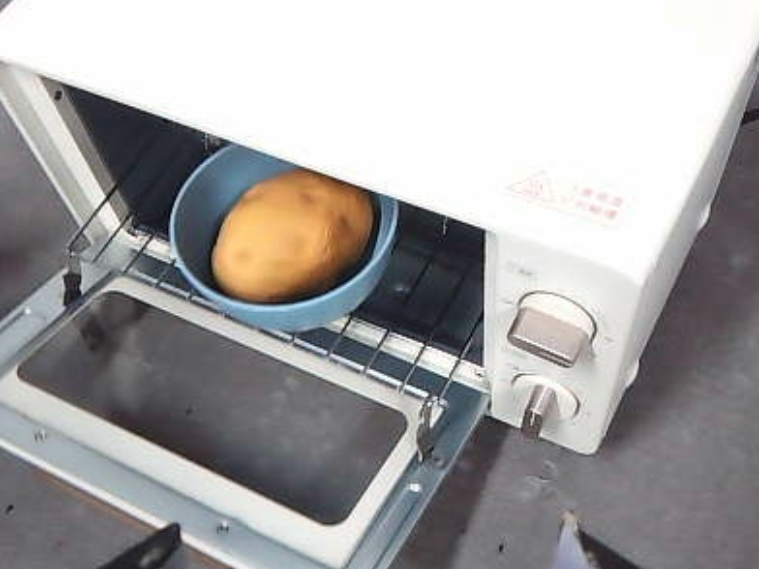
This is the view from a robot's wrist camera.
Between the blue bowl @ (x=289, y=316) and the oven @ (x=394, y=149), the distance is 9 centimetres.
One of the knobs has a width of 3 centimetres.
